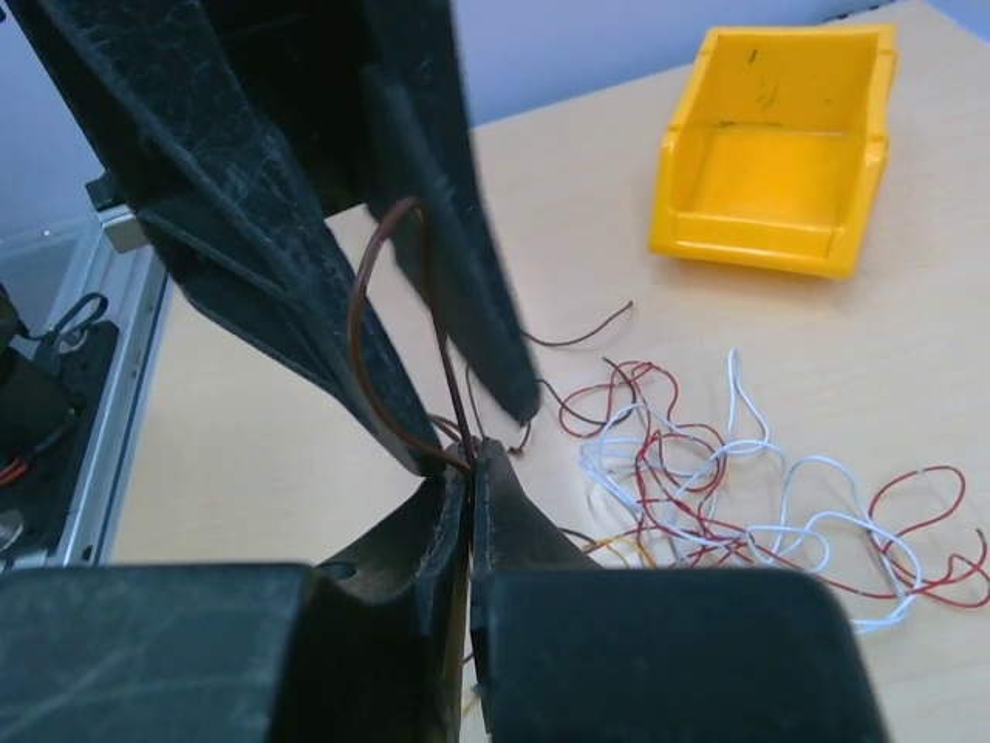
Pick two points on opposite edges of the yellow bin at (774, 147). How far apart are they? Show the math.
True span ≈ 12.1 cm
Edges: (669, 126), (888, 156)
Span in the image = sqrt((888 - 669)^2 + (156 - 126)^2) = 221 px
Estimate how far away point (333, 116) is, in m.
0.112
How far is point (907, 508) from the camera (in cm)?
29.1
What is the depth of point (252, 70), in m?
0.101
